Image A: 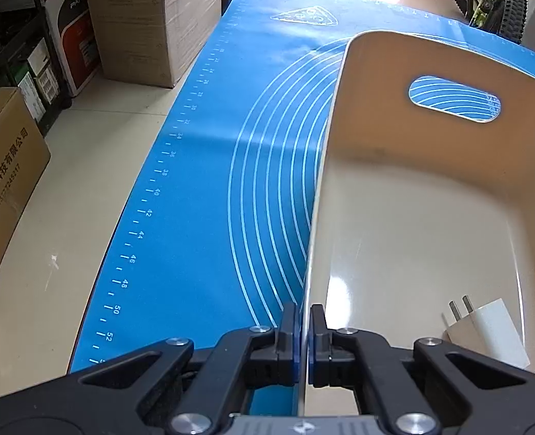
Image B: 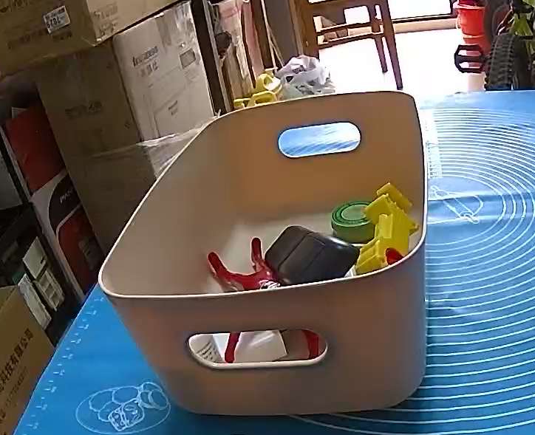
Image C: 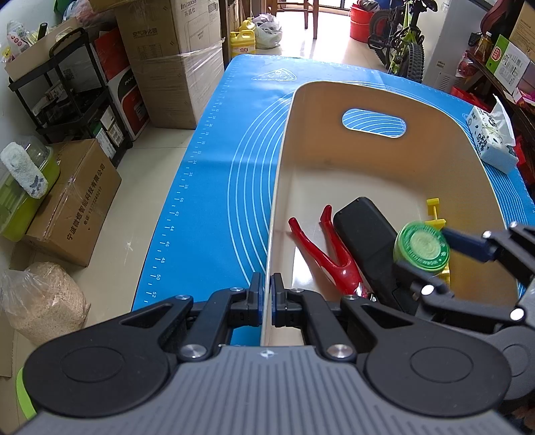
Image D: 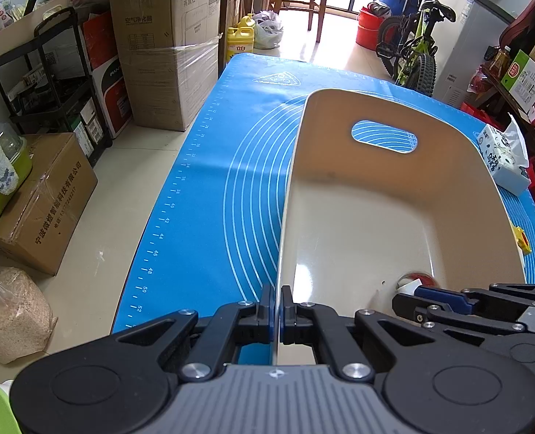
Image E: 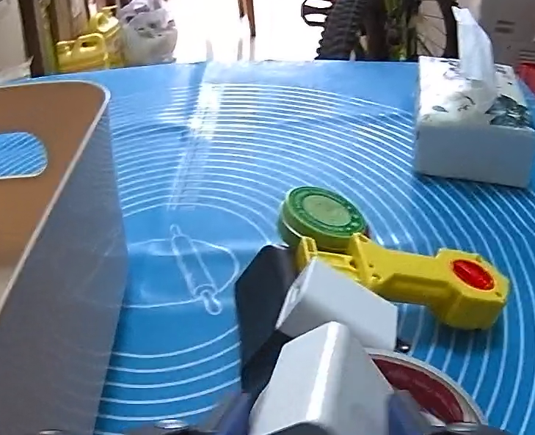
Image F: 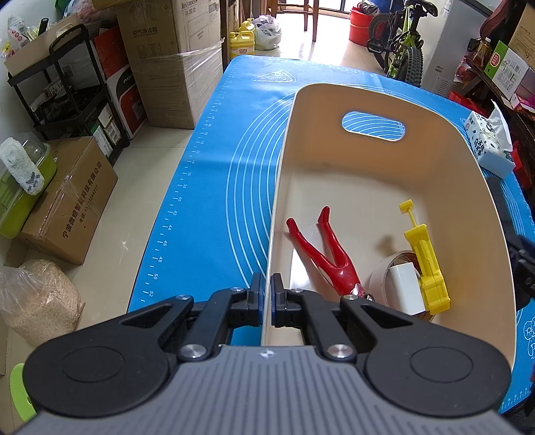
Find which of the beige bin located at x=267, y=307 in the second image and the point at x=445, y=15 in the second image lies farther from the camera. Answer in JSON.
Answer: {"answer": "point at x=445, y=15 in the second image"}
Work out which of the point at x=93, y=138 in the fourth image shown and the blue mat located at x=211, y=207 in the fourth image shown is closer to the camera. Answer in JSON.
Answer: {"answer": "blue mat located at x=211, y=207 in the fourth image shown"}
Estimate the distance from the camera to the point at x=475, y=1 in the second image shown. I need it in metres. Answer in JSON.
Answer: {"answer_m": 2.194}
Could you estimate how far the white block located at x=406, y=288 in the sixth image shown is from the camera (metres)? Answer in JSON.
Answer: {"answer_m": 0.195}
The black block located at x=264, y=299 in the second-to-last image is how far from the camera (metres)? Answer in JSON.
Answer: {"answer_m": 0.266}
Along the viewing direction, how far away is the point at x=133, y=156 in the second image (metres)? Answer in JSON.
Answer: {"answer_m": 1.235}
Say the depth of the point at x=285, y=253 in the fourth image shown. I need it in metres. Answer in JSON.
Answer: {"answer_m": 0.262}
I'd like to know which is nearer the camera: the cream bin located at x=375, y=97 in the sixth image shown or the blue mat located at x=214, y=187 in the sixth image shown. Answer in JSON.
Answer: {"answer": "cream bin"}
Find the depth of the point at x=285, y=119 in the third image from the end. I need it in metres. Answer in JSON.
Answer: {"answer_m": 0.384}
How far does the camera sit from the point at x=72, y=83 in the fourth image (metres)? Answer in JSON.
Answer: {"answer_m": 0.681}
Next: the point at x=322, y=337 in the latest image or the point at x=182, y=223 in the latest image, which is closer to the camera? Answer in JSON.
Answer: {"answer": "point at x=322, y=337 in the latest image"}
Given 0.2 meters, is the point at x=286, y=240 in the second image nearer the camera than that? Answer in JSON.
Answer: {"answer": false}
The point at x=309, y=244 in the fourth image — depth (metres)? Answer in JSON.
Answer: {"answer_m": 0.274}
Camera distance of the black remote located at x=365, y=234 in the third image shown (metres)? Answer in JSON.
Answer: {"answer_m": 0.225}
